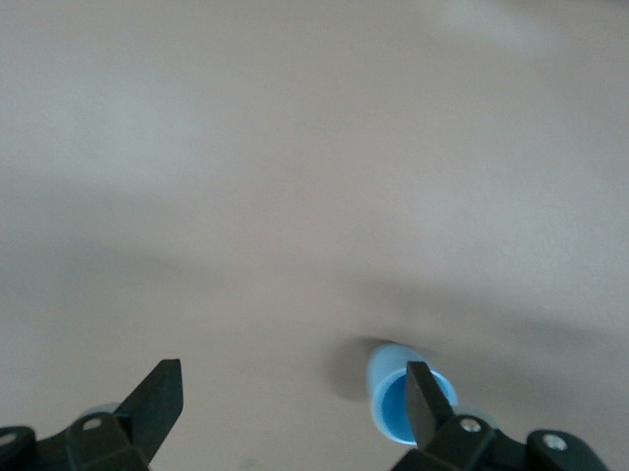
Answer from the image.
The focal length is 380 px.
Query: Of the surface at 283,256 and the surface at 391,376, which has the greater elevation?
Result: It's the surface at 391,376.
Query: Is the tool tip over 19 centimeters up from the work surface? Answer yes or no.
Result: Yes.
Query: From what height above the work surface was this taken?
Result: The camera is at 45.1 centimeters.
